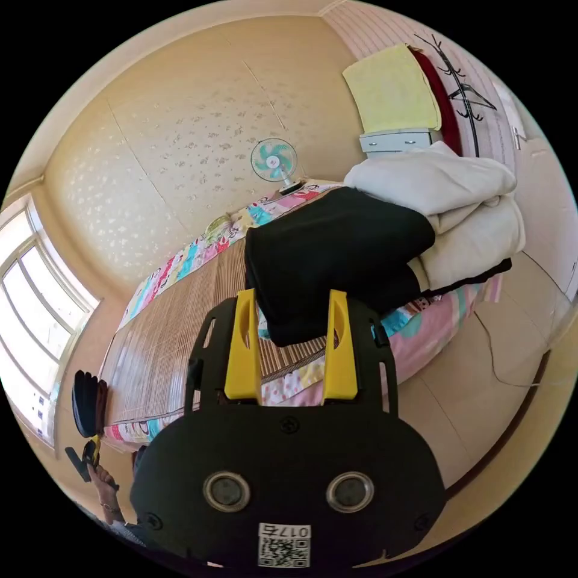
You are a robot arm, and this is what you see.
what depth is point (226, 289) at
~541 mm
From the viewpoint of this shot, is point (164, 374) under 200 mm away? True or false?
false
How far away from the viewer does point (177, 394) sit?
~322 mm
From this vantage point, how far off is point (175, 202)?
~1126 mm
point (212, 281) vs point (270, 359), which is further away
point (212, 281)
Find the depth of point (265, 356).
~317 mm
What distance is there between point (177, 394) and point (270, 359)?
~270 mm
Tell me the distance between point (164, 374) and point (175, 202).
~1400 mm
